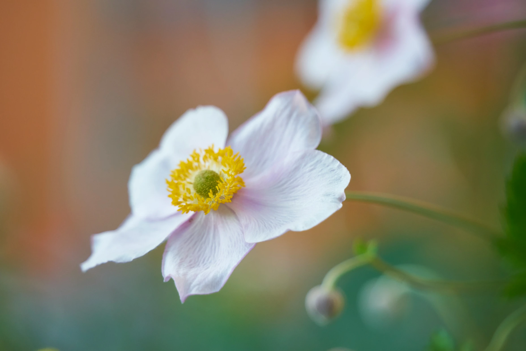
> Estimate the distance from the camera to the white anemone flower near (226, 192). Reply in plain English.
6.3 in, roughly.
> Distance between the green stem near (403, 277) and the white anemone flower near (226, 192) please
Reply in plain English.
1.8 in
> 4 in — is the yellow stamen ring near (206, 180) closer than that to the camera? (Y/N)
N
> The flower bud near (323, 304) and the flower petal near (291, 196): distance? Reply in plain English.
Just about 1.2 in.
